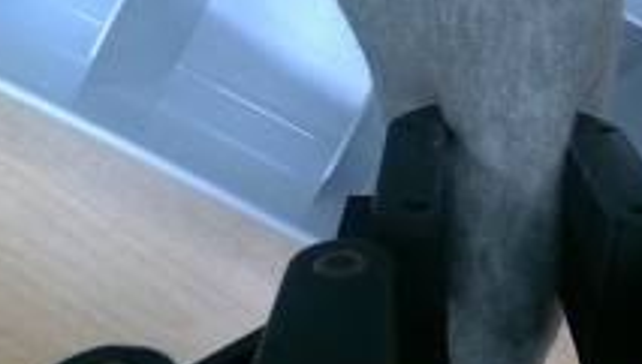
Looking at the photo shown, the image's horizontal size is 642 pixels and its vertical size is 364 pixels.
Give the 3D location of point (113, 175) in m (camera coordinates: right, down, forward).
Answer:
(-0.065, -0.002, 0.226)

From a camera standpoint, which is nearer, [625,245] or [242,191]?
[625,245]

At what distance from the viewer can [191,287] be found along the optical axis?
0.750ft

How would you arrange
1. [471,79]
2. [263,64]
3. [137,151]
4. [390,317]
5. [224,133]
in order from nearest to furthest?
[390,317] < [471,79] < [137,151] < [224,133] < [263,64]

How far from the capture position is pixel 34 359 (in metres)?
0.238

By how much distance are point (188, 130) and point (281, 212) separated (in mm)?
43

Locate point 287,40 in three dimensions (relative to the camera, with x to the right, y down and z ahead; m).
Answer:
(-0.010, -0.046, 0.213)

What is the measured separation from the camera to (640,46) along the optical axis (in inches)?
6.19

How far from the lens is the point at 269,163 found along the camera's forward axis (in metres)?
0.182

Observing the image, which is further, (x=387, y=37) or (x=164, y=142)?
(x=164, y=142)

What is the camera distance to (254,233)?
0.224m

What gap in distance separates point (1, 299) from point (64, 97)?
11.3cm

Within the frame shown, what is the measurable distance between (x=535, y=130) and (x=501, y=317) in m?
0.026

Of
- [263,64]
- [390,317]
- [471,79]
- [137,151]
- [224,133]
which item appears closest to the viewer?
[390,317]

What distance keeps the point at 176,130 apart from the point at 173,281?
0.076 m

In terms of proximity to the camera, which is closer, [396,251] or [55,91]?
[396,251]

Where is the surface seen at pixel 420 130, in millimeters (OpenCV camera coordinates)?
(14, -7, 89)

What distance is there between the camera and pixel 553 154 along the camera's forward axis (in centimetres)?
8.5

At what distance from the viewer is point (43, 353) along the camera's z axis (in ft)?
0.779

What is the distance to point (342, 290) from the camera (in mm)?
65

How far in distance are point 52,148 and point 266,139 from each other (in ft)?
0.238

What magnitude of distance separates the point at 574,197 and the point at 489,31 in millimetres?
24

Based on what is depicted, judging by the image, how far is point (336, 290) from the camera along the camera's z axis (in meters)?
0.066
